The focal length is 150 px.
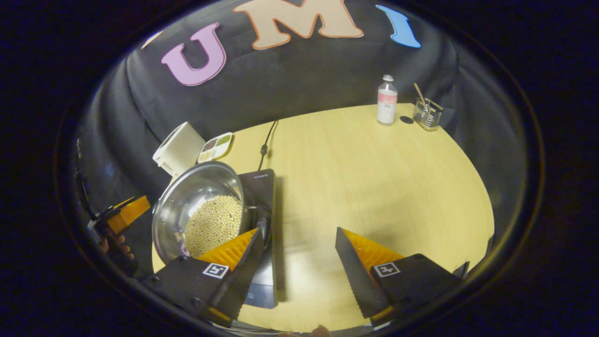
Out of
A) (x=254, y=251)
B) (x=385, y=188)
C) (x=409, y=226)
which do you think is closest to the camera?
(x=254, y=251)

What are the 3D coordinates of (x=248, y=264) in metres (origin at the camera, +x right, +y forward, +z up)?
(-0.038, 0.087, -0.078)

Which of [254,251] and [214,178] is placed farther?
[214,178]

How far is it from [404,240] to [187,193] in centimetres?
46.9

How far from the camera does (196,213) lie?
288 mm

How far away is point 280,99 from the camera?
20.17 inches

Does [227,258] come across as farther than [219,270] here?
Yes

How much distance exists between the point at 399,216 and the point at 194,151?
2.256ft

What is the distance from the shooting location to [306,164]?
0.33 m

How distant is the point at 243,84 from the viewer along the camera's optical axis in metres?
0.43

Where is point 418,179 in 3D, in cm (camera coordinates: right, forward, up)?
(25.5, 25.1, -1.9)

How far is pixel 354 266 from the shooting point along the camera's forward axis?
86 millimetres

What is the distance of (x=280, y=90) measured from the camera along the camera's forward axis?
18.77 inches

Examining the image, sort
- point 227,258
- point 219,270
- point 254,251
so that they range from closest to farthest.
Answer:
point 219,270, point 227,258, point 254,251

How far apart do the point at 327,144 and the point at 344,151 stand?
5.2 centimetres

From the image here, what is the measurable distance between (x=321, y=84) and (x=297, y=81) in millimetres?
87

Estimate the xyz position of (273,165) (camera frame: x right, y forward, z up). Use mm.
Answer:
(-62, 350, 16)

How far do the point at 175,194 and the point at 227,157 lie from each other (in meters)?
0.21

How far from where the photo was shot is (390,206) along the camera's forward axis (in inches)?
9.17

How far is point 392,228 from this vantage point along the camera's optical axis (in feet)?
0.67

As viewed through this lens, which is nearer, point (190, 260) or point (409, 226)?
point (190, 260)

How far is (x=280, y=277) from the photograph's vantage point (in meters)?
0.18

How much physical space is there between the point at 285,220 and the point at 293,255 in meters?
0.07
